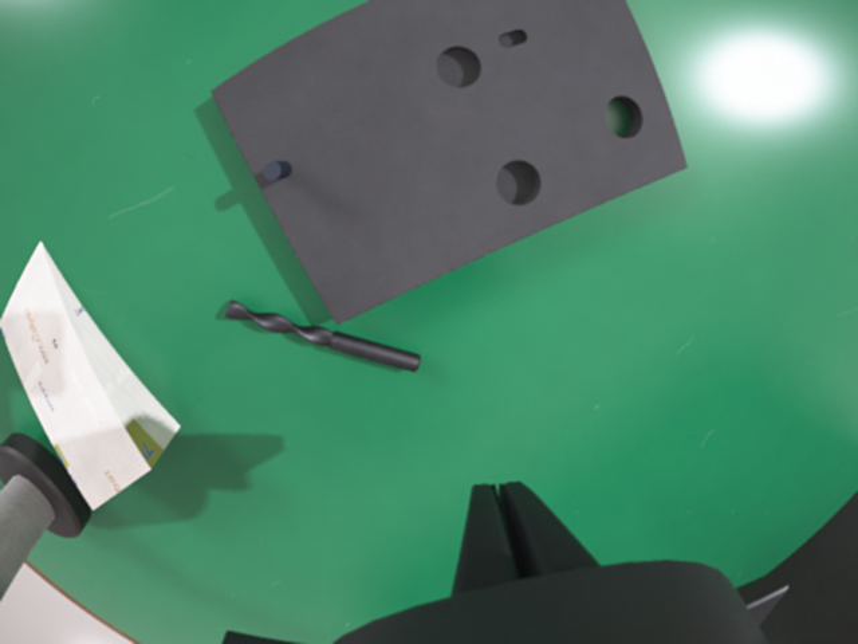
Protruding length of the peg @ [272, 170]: 1.3 cm
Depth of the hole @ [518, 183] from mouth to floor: 0.6 cm
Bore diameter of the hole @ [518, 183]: 1.6 cm
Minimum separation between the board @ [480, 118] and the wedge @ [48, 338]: 10.7 cm
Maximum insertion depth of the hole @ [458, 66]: 0.5 cm
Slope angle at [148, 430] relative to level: 90 degrees
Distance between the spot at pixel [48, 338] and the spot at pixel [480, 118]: 22.0 cm
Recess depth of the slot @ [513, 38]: 0.4 cm
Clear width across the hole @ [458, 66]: 1.5 cm
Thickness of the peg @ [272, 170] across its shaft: 0.6 cm
